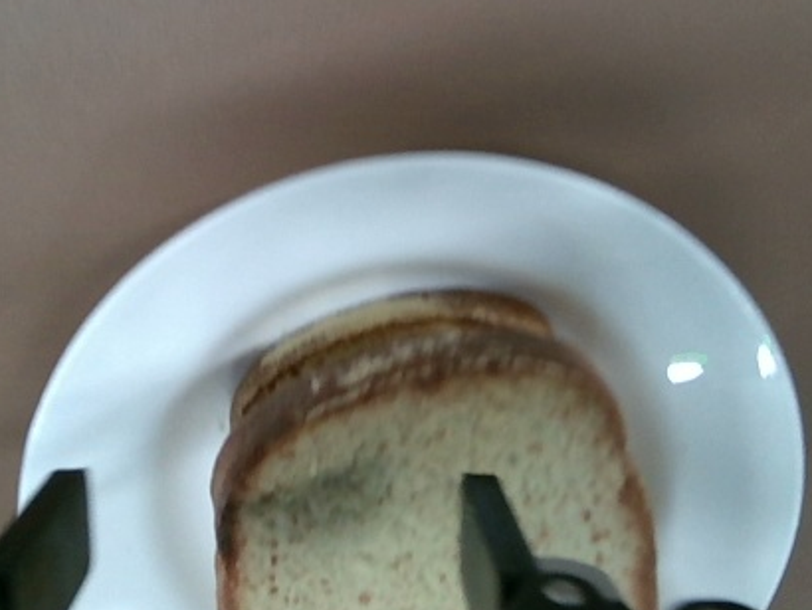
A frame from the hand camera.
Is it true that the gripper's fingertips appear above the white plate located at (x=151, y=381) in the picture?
No.

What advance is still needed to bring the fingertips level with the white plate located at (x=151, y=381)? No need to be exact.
2 in.

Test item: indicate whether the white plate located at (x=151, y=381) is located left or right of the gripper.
Left.

